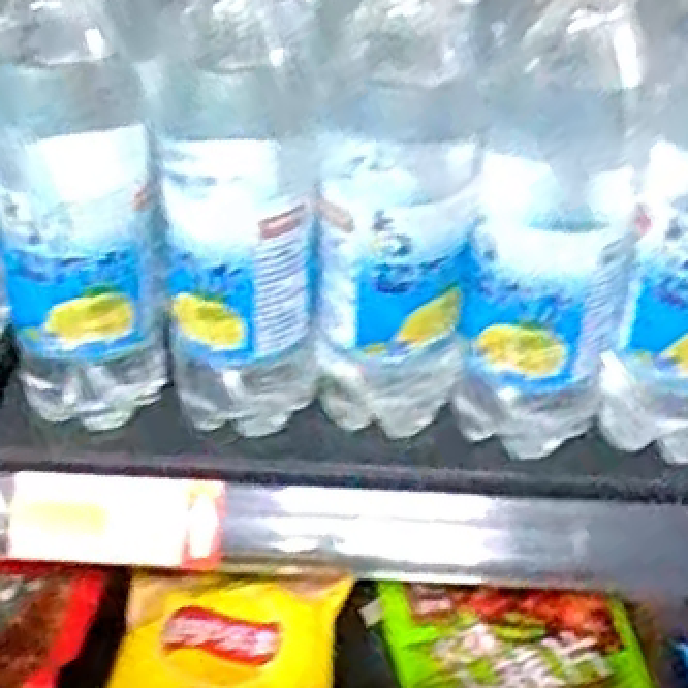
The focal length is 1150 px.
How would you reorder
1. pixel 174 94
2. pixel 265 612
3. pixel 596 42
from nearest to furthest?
pixel 596 42 < pixel 174 94 < pixel 265 612

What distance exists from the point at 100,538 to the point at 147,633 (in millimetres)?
294

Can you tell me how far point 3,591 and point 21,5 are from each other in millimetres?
521

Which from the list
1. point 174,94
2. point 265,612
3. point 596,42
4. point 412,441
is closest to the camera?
point 596,42

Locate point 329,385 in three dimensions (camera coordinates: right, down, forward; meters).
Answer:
(-0.007, 0.020, 0.549)

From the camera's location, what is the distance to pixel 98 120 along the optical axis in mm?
495

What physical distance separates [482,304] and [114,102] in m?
0.179

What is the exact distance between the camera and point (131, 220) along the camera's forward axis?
47.3cm

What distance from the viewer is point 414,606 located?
2.704 feet

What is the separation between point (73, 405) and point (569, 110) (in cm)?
26.9

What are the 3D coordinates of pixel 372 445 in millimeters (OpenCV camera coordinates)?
(14, 48, 548)

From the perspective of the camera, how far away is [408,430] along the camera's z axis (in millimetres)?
543

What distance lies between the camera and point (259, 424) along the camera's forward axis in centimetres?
55.3

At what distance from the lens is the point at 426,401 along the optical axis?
548mm

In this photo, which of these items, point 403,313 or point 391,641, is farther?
point 391,641

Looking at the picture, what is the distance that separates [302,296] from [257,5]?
129mm

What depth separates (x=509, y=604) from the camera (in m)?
0.844

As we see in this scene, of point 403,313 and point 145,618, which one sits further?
point 145,618

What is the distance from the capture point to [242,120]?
1.616 feet

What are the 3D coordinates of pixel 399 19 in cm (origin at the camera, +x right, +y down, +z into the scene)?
(2.1, -12.2, 43.6)

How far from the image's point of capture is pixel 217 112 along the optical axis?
19.00 inches

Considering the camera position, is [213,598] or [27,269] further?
[213,598]

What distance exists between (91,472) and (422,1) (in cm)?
25.3
